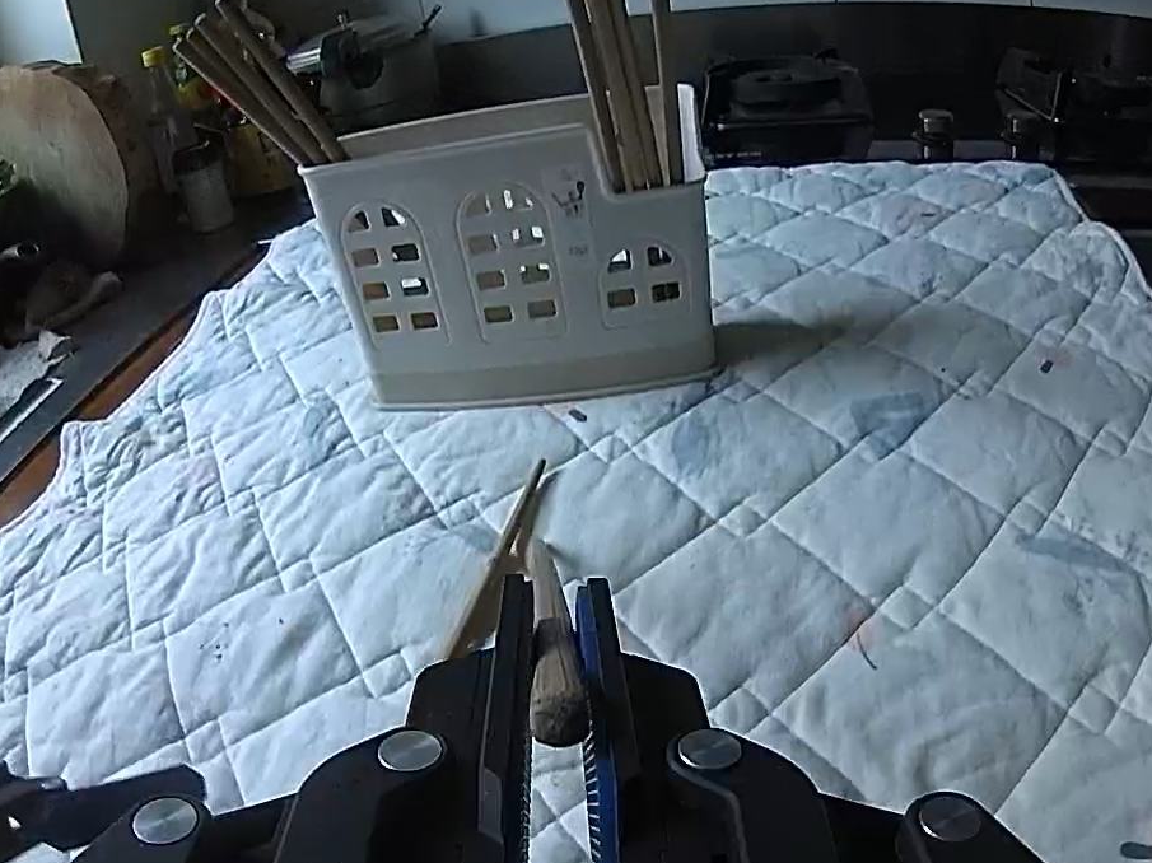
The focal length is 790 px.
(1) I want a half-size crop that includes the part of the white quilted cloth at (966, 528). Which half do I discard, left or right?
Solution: left
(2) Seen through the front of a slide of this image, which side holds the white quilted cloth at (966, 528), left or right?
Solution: right
